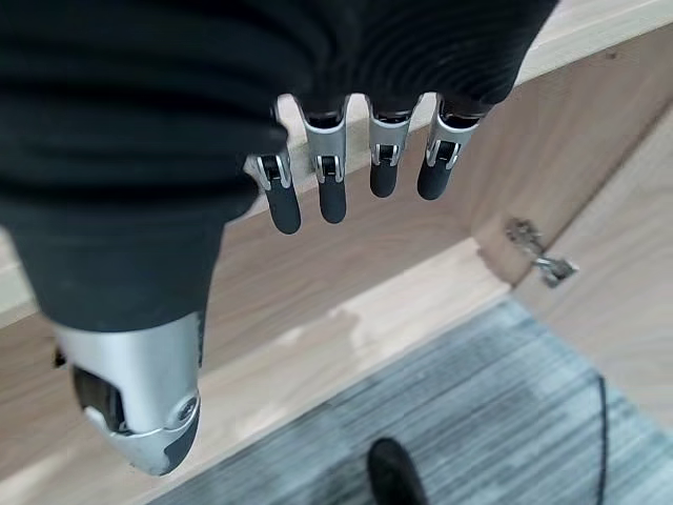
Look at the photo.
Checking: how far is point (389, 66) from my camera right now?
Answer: Roughly 7.0 centimetres from the viewpoint.
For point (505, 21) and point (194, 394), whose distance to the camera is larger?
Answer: The more distant is point (194, 394).
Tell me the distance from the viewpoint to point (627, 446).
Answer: The depth is 45.9 centimetres.
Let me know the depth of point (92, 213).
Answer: Roughly 4.5 centimetres.
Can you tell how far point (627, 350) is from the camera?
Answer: Looks like 40.0 centimetres.
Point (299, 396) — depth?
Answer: I'd say 45.7 centimetres.
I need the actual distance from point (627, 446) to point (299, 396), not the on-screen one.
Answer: My estimate is 46.7 centimetres.
